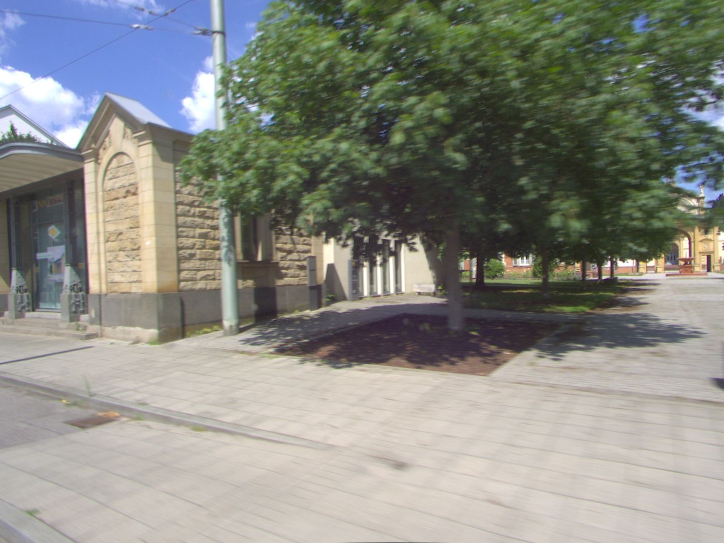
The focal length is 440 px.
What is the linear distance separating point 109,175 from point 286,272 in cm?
481

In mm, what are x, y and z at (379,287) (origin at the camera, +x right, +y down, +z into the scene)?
(774, 646, 18626)

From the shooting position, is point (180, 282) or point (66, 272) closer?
point (180, 282)

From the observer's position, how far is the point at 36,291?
14.8m

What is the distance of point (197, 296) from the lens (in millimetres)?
10568

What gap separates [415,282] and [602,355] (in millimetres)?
14690

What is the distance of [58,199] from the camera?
13.8 meters

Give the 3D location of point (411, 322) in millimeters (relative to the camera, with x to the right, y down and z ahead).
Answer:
(1285, 1262, 11317)

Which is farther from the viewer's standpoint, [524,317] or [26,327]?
[26,327]

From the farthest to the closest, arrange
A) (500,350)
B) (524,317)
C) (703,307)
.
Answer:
(703,307) > (524,317) > (500,350)

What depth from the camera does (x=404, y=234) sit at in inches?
294

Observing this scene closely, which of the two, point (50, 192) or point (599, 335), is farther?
point (50, 192)

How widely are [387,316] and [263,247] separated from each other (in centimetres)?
384

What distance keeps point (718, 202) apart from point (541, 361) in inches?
141

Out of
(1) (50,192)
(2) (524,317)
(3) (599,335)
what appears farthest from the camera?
(1) (50,192)

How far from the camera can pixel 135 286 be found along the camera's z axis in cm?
1039

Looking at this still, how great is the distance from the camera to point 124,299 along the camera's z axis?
10.5 metres

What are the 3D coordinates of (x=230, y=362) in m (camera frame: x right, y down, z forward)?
(-2.18, 1.47, 7.58)

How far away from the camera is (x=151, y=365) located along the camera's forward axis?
7779 mm

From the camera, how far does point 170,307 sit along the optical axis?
9.97m

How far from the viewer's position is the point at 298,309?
13249mm

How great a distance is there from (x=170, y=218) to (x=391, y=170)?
656 cm

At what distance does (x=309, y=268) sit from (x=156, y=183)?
484 centimetres
